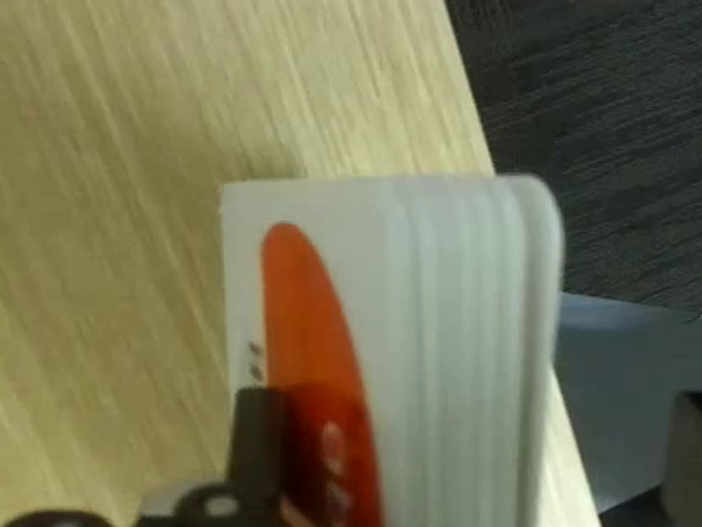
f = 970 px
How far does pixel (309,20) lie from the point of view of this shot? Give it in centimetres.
about 20.8 centimeters
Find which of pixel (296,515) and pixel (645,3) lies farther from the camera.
pixel (645,3)
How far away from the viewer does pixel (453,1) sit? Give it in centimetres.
about 109.7 centimeters
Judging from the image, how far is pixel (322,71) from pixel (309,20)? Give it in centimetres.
about 1.1 centimeters
